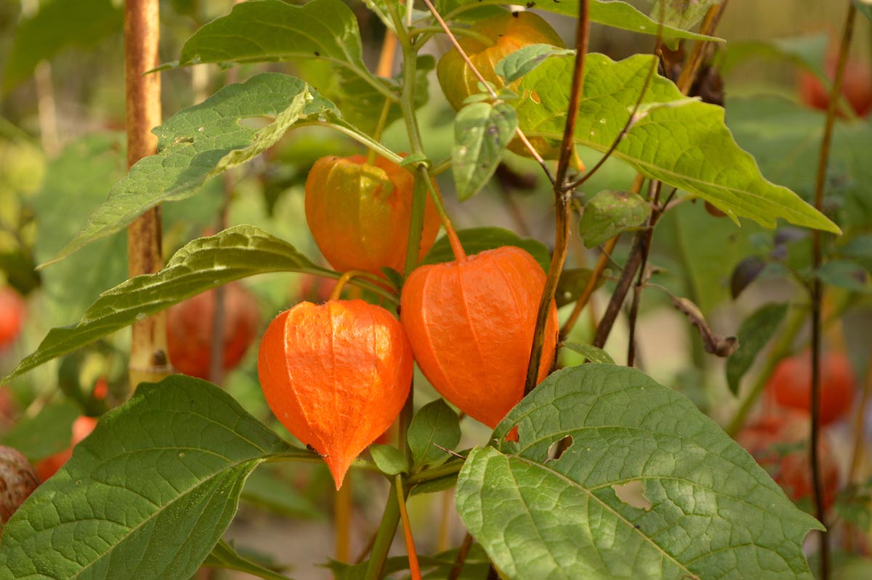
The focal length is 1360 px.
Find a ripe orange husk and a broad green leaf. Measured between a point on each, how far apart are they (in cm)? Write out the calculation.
Ripe orange husk: pixel (336, 375), depth ≈ 39.2 cm
Broad green leaf: pixel (661, 137), depth ≈ 39.4 cm
Difference in the image plane ≈ 11.7 cm
Depth difference = 39.4 - 39.2 = 0.2 cm
Total distance = sqrt(difference in the image plane^2 + depth difference^2) = sqrt(11.7^2 + 0.2^2) = 11.7 cm
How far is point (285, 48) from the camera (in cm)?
43.4
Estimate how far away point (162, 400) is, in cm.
44.5
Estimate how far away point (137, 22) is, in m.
0.476
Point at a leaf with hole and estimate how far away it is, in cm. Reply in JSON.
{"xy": [202, 149], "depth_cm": 38.4}
